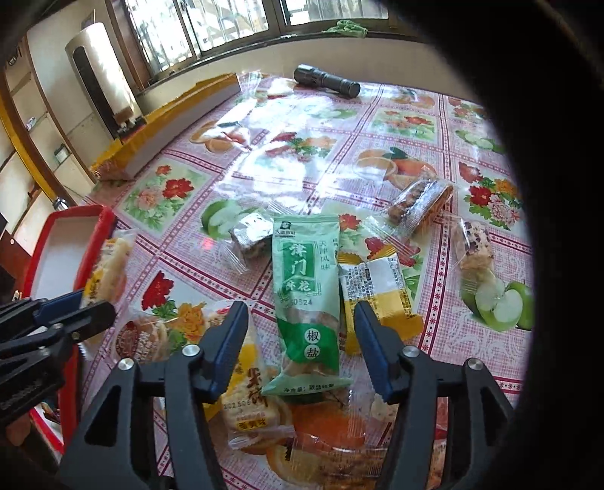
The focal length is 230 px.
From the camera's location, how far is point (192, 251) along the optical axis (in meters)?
0.198

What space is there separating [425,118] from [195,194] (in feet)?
1.132

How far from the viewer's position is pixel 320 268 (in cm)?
14.1

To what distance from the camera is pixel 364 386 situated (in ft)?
0.380

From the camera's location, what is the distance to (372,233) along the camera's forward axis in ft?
0.580

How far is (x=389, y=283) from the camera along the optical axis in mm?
136

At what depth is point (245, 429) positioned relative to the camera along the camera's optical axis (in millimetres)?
98

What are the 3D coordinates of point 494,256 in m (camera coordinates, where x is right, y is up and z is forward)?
(0.147, -0.006, 0.129)

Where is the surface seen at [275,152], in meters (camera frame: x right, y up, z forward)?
(-0.029, 0.118, 0.267)

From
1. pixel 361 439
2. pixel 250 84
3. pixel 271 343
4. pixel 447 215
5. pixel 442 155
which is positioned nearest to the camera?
pixel 361 439

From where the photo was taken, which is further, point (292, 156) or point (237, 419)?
point (292, 156)

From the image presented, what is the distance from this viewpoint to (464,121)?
0.269m

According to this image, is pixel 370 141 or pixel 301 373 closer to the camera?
pixel 301 373

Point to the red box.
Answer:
[72,241]

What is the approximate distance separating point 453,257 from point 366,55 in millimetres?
1049

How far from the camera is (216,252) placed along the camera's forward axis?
193 mm

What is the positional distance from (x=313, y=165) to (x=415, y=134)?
0.499 ft

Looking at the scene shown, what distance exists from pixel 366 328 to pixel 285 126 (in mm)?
301
